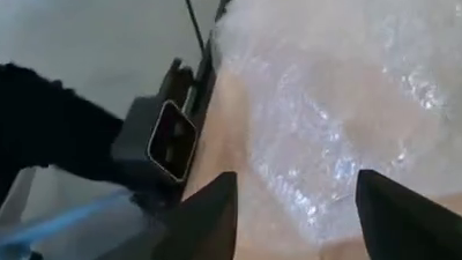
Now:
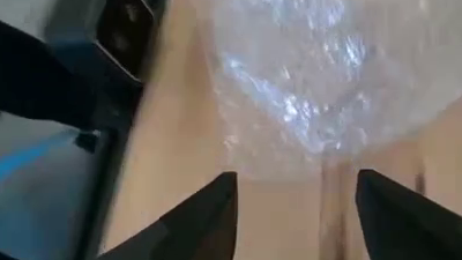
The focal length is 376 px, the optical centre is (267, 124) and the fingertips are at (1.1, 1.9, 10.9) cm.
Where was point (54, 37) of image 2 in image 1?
[118, 151]
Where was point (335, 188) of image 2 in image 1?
out of view
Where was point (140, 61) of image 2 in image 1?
[184, 167]
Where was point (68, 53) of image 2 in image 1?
[130, 164]
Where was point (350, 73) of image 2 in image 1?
[346, 175]
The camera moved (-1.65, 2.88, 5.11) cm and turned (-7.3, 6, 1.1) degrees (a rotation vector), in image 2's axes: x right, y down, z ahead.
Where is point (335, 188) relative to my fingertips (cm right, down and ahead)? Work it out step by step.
Same point in image 1: out of view, so can't triangulate
Depth: about 16.4 cm
Right of the camera = (x - centre x) * depth / focal length = (335 - 267) * 16.4 / 376 = 3.0 cm
Down from the camera = (y - centre y) * depth / focal length = (188 - 124) * 16.4 / 376 = 2.8 cm
Offset = (right, down, depth) - fingertips = (3.0, 2.8, 16.4) - (1.1, 1.9, 10.9) = (1.9, 0.9, 5.5) cm
Between the fingers? no
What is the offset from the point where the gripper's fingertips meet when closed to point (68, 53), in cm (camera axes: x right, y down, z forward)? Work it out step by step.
Same point in image 1: (130, 164)
Lens distortion: small
With the camera's turn undone = (130, 164) rotated by (7.3, -6, -1.1) degrees = (85, 120)
Disparity in y = 120 - 53 = 67 px
Pixels from centre = 120 - 124 = -4 px
Depth = (focal length * move down - pixels from centre * move ahead) / disparity = (376 * 2.88 - (-4) * 5.11) / 67 = (1082.88 - (-20.44)) / 67 = 1103.32 / 67 = 16.5 cm
Right of the camera = (x - centre x) * depth / focal length = (68 - 267) * 16.5 / 376 = -8.7 cm
Down from the camera = (y - centre y) * depth / focal length = (53 - 124) * 16.5 / 376 = -3.1 cm
Offset = (right, down, depth) - fingertips = (-8.7, -3.1, 16.5) - (1.1, 1.9, 10.9) = (-9.8, -5.0, 5.6) cm
Between the fingers? no
